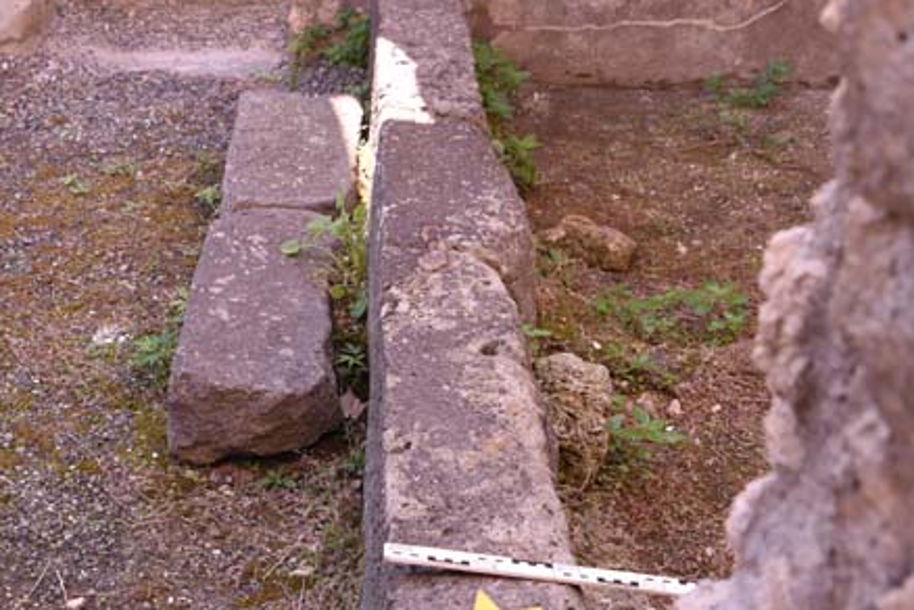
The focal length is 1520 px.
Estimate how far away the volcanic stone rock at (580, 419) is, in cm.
327.7
